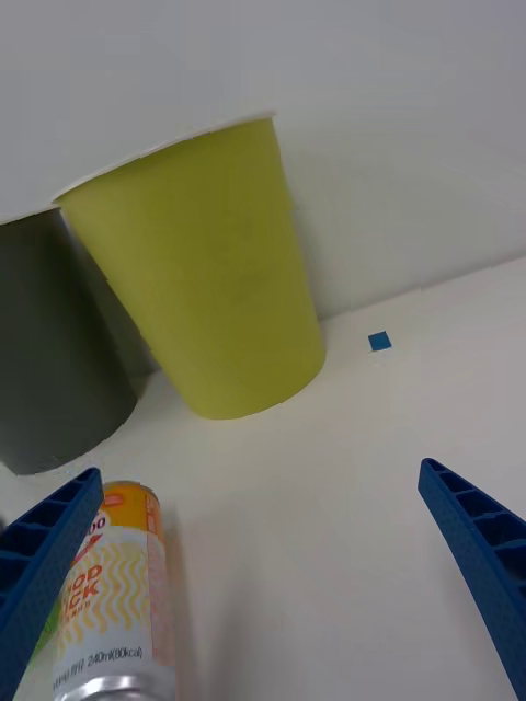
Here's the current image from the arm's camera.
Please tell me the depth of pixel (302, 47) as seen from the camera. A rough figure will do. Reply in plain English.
Its depth is about 419 mm.
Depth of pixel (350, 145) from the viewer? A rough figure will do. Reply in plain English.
It's roughly 457 mm from the lens.
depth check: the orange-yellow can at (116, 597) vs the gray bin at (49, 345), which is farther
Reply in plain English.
Looks like the gray bin.
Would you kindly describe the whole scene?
A yellow-green bin and a dark gray bin stand on a white surface against a pale wall, with a small blue square to their right. A drink can with an orange band and wavy yellow lines lies in the lower left, and blue gripper fingers reach in from both sides.
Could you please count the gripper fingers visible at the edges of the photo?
There are two gripper fingers visible.
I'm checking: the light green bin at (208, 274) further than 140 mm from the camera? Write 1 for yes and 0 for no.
1
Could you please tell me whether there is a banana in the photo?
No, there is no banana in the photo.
